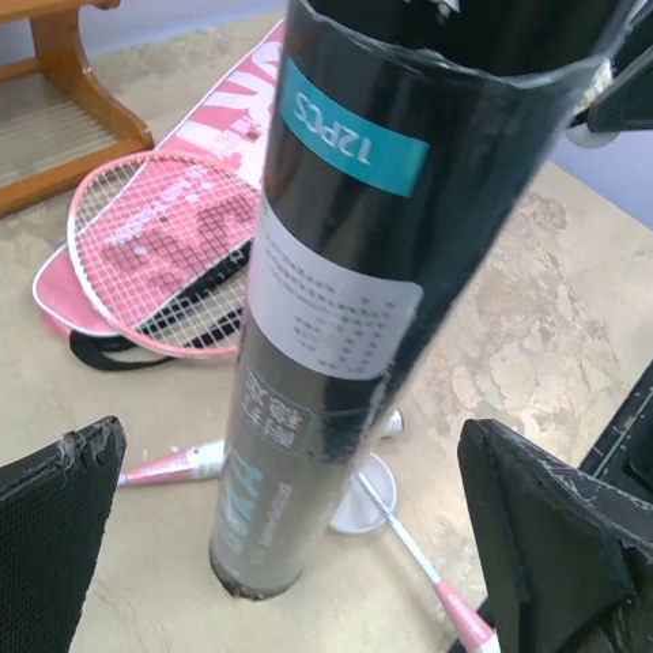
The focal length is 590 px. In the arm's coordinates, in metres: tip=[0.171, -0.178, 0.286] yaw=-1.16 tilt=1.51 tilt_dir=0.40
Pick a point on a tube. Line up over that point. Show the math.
Tube: pixel (412, 129)
Where the gripper would land: (230, 646)
Gap right in the image: about 0.009 m
Gap up in the image: about 0.033 m
Image right, in the arm's axes = (cos(yaw), sin(yaw)) = (cos(-1.16), sin(-1.16)) = (0.399, -0.917)
Image up, in the arm's axes = (-sin(yaw), cos(yaw)) = (0.917, 0.399)
Move = gap right * image right + gap up * image up = 0.009 * (0.399, -0.917) + 0.033 * (0.917, 0.399) = (0.034, 0.005) m
New position = tip + move = (0.171, -0.178) + (0.034, 0.005) = (0.205, -0.173) m
Length of the move = sqrt(0.034^2 + 0.005^2) = 0.034 m
Lined up before moving (within 0.02 m)? 0.034 >= 0.02, so no
